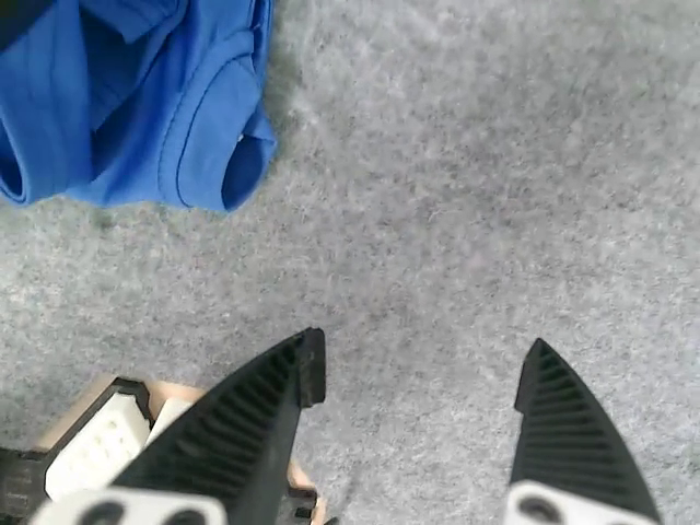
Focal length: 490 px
Pixel (x=207, y=318) has a depth from the camera of 0.233 metres.
Pixel (x=195, y=287) has a depth from the camera of 0.227 metres.
The depth at pixel (x=448, y=58) is 0.205 metres.
